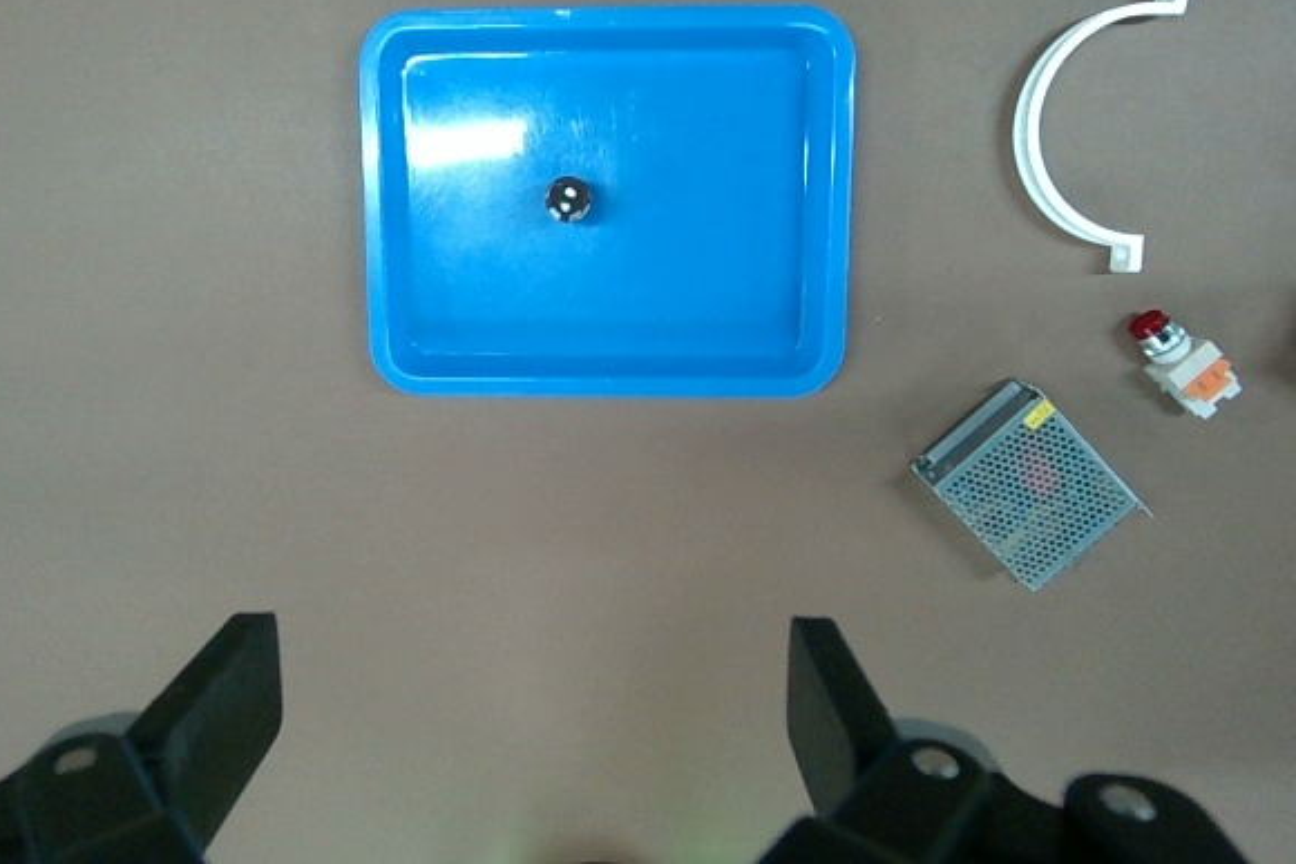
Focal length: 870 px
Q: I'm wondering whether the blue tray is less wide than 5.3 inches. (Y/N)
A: N
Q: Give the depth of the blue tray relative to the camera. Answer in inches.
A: 24 inches
